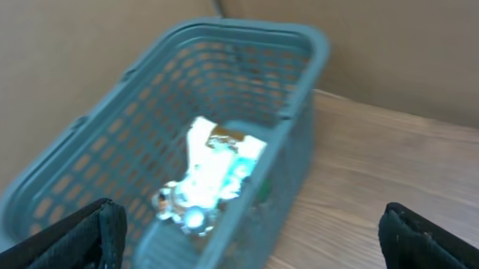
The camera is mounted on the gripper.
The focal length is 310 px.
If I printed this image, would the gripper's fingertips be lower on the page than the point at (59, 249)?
no
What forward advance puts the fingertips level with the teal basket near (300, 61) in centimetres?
39 cm
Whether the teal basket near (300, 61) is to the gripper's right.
yes
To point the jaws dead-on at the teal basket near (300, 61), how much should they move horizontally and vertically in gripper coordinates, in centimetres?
8 cm right / 7 cm down
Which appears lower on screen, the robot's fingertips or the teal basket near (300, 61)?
the robot's fingertips
